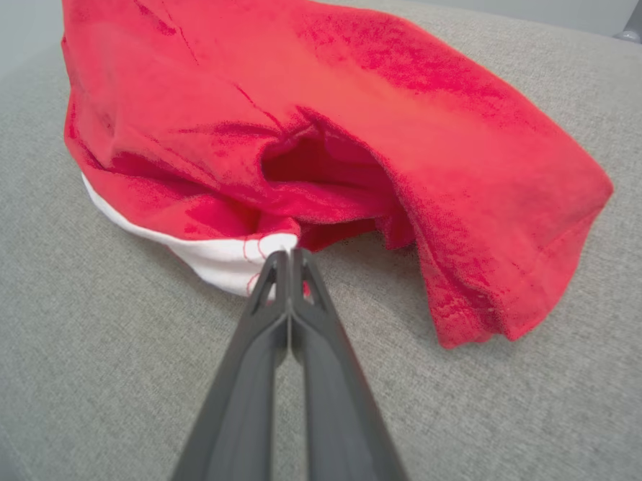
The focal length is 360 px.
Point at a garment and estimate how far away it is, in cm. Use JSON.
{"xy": [284, 125], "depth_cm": 12.0}
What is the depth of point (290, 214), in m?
0.13
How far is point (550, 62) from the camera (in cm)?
24.5
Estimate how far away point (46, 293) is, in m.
0.20
